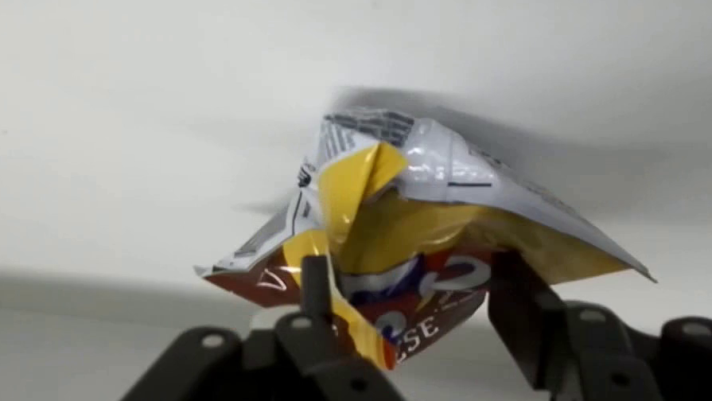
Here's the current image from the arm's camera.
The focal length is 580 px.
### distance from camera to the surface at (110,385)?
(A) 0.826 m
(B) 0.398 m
B

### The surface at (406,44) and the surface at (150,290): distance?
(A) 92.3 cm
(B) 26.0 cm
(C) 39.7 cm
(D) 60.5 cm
B

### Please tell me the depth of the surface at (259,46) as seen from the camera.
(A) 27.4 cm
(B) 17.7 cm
B

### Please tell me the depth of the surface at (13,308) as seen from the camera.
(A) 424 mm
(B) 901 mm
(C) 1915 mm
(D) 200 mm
A

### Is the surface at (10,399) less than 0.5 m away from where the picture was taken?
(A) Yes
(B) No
A

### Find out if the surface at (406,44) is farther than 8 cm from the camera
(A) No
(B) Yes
B

